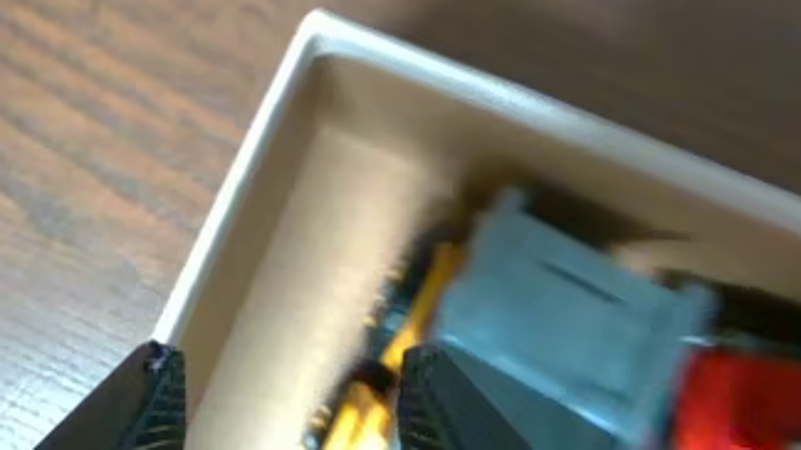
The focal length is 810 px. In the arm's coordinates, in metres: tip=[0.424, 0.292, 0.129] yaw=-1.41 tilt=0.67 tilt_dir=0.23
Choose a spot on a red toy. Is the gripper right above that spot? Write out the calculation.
Red toy: pixel (765, 404)
Spot straight below the gripper: (314, 352)
Error right in the image ≈ 0.102 m
Error up in the image ≈ -0.009 m
Image right, in the arm's axes = (cos(yaw), sin(yaw)) = (cos(-1.41), sin(-1.41)) = (0.160, -0.987)
Image up, in the arm's axes = (-sin(yaw), cos(yaw)) = (0.987, 0.160)
Move = error right · image right + error up · image up = 0.102 · (0.160, -0.987) + (-0.009) · (0.987, 0.160) = (0.007, -0.102) m
Goal = tip + move = (0.424, 0.292) + (0.007, -0.102) = (0.431, 0.190) m
Distance to move = √(0.007² + (-0.102)²) = 0.102 m
Lined up (within 0.02 m)? 0.102 ≥ 0.02, so no
